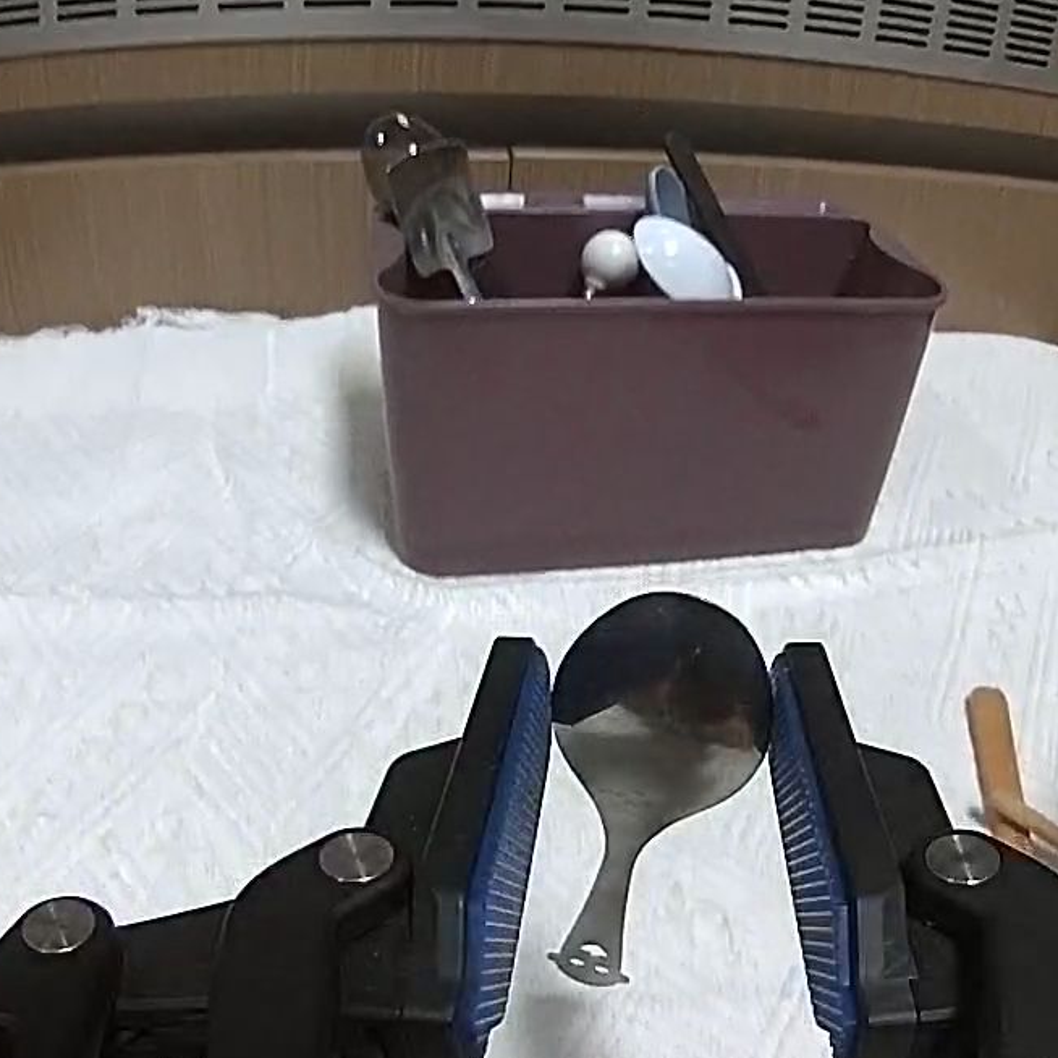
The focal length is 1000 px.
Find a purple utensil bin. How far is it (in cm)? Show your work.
Location: (554, 429)
Endpoints: (383, 396), (919, 364)
Apparent size = sqrt((919 - 383)^2 + (396 - 364)^2) = 537 px
True size: about 17.4 cm
Depth = focal length * true size / apparent size = 1000 * 17.4 / 537 = 32.4 cm
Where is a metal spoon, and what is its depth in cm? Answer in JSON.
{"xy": [662, 699], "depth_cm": 11.5}
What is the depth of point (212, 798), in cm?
23.5
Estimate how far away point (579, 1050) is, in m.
0.19
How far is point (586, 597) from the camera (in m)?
0.32
